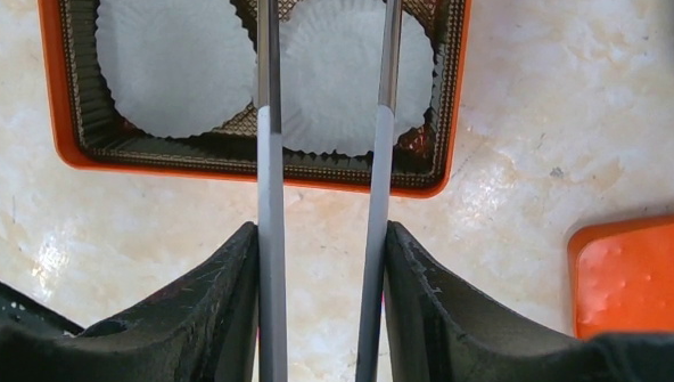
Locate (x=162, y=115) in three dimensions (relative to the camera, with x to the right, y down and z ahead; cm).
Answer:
(-10.1, -4.3, 28.1)

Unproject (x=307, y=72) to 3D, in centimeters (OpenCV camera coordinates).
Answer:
(-1.6, -6.3, 26.0)

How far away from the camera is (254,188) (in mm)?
307

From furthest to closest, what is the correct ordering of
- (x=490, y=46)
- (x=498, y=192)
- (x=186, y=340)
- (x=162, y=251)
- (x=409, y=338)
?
(x=162, y=251) > (x=498, y=192) > (x=490, y=46) > (x=409, y=338) > (x=186, y=340)

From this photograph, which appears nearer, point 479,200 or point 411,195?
point 411,195

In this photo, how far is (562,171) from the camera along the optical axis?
0.920 feet

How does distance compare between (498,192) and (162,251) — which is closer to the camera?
(498,192)

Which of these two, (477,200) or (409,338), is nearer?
(409,338)

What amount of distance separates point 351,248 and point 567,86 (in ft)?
0.514

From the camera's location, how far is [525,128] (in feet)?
0.902

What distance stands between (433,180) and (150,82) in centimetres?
16.8

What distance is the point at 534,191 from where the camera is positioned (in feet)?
0.938

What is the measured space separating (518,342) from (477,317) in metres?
0.013

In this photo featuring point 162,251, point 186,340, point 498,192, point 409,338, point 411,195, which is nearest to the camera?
point 186,340

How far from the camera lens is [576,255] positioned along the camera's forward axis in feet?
0.947

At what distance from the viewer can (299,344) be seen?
0.340 m

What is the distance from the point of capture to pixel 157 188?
31.5 centimetres

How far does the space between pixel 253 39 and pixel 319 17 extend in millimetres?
38

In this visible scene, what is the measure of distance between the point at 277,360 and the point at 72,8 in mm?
215

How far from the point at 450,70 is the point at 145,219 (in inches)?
8.52

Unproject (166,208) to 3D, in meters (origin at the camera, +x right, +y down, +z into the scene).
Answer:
(-0.110, 0.011, 0.319)

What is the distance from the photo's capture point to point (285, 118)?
26.7 centimetres

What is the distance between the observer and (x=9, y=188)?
1.078ft
